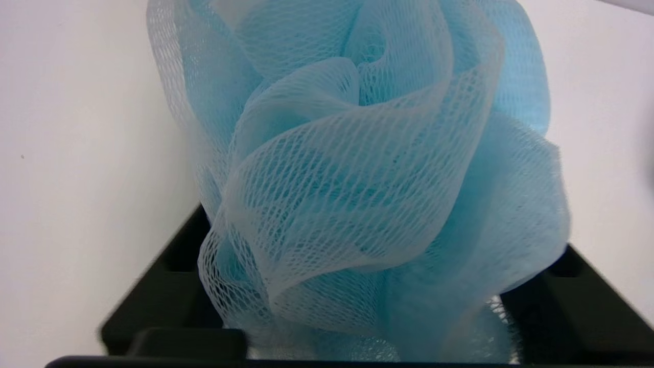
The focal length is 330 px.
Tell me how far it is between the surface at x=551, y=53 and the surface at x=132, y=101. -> 0.221 meters.
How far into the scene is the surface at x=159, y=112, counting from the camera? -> 0.172 meters.
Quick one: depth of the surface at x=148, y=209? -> 0.175 meters.
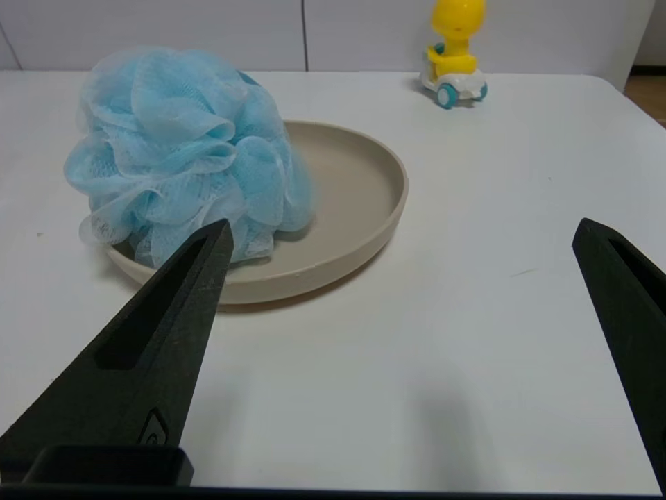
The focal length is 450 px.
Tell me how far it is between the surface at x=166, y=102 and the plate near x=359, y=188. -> 0.163 meters.
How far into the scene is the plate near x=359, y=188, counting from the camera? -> 0.356 meters.
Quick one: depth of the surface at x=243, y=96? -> 0.259 meters.
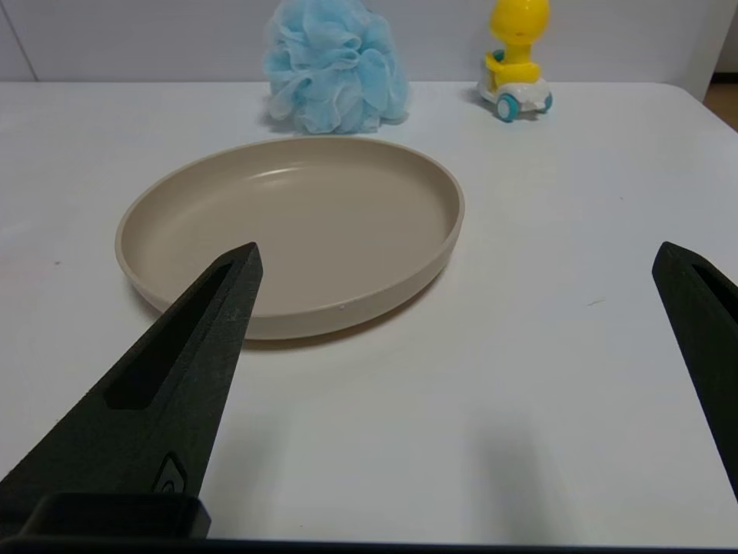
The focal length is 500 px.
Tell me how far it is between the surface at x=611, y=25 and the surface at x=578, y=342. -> 0.471 meters.
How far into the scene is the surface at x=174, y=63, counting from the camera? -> 0.643 meters.
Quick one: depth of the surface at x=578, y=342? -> 0.259 meters.
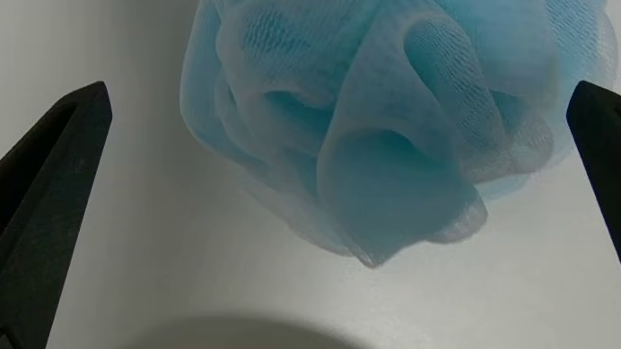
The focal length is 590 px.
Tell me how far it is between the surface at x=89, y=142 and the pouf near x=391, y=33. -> 0.067 meters.
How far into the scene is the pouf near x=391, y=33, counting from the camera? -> 0.125 meters.
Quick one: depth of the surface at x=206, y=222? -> 0.259 meters.
